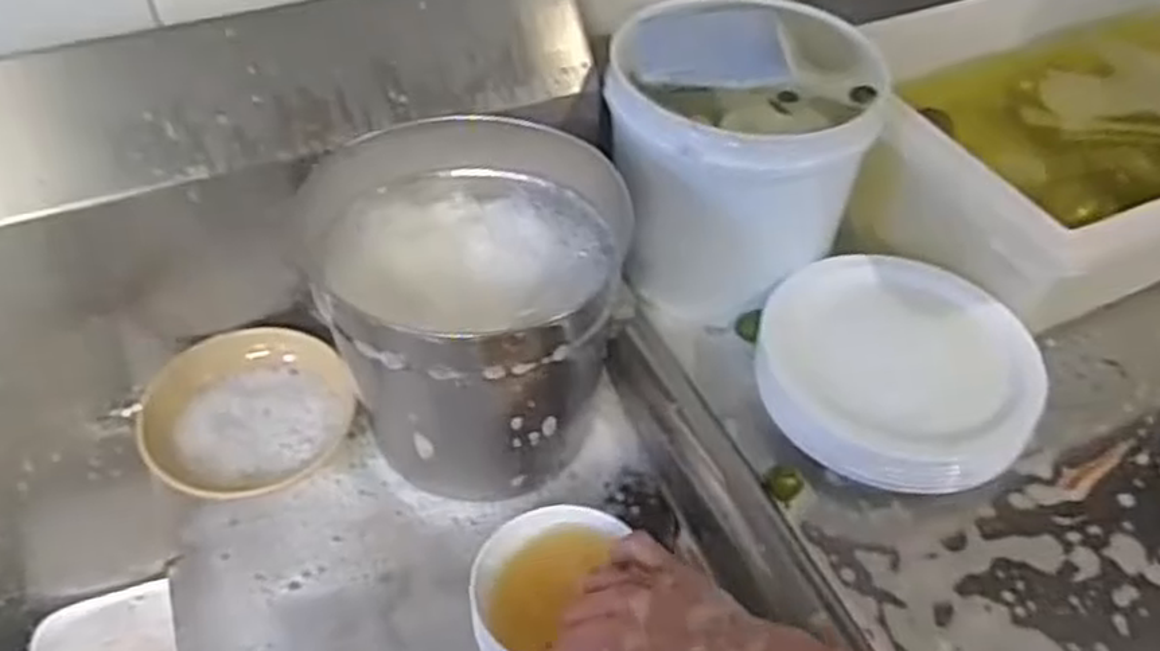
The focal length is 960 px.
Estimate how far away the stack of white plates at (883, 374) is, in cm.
67.4
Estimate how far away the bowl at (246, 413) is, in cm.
68.2
